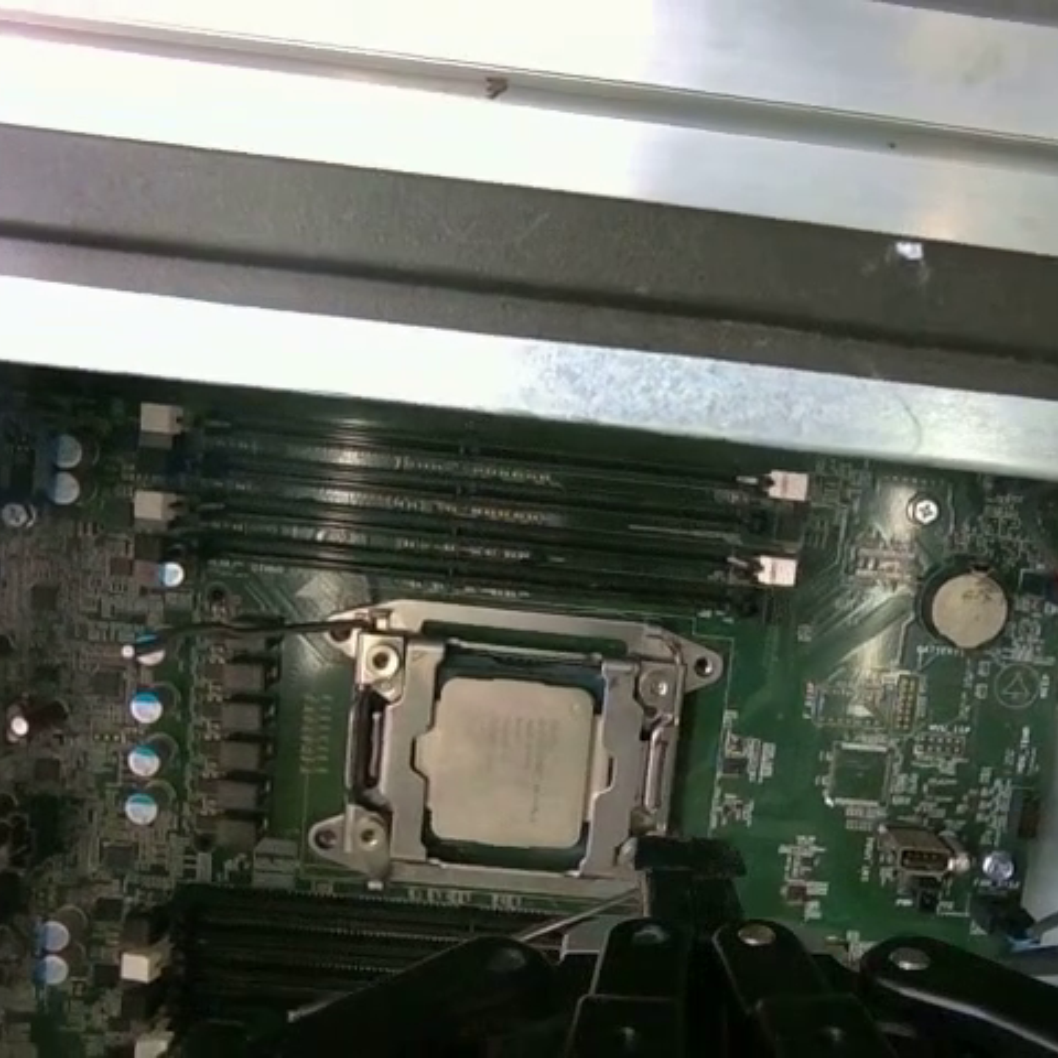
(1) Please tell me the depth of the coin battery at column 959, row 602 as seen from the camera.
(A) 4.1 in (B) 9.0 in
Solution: B
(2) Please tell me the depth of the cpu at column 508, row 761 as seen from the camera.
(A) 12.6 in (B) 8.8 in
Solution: B
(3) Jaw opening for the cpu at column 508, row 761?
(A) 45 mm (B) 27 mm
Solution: A
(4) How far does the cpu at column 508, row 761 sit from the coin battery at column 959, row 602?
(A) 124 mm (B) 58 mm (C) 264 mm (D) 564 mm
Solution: A
